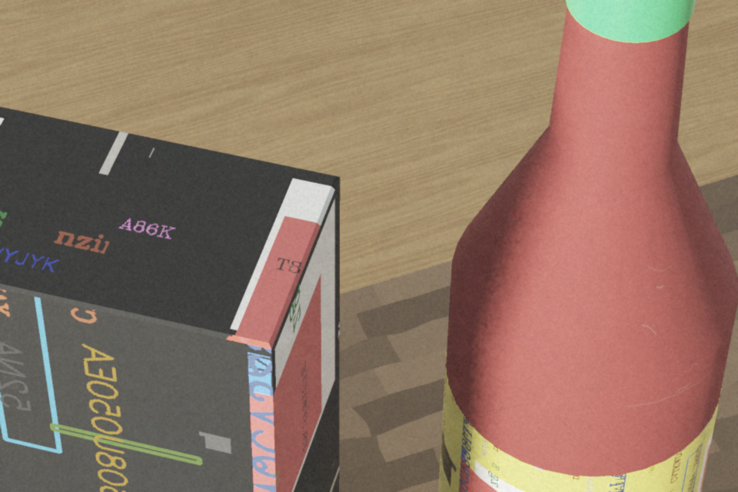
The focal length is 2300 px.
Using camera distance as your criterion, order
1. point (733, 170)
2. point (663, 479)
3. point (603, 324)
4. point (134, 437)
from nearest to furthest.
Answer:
point (134, 437) → point (603, 324) → point (663, 479) → point (733, 170)

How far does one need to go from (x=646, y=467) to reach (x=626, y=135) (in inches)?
4.20

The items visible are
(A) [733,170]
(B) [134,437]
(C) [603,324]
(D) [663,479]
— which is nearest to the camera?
(B) [134,437]

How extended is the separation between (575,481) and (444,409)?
0.163 ft

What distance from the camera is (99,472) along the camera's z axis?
0.514 m

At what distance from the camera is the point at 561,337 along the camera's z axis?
1.892ft

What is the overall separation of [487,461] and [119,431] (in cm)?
14.9

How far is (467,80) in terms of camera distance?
2.301 m

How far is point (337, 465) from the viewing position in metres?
0.573

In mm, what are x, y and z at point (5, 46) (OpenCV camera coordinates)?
(-368, -202, 2327)

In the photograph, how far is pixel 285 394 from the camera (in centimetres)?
49.0

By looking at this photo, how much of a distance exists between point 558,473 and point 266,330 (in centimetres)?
16.3

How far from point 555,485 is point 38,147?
18.5 centimetres

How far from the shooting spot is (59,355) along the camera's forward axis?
1.597 feet

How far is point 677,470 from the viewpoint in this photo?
620 mm

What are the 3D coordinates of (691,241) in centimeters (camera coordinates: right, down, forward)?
(8.1, -0.1, 57.5)

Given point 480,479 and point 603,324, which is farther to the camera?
point 480,479

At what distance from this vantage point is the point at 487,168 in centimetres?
221.8

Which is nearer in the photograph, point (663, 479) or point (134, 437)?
point (134, 437)

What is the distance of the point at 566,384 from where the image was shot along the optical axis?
0.581 meters

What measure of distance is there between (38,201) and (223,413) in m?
0.060

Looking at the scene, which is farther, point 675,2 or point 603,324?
point 603,324

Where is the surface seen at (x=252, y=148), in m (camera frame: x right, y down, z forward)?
(-0.113, -0.094, 2.233)
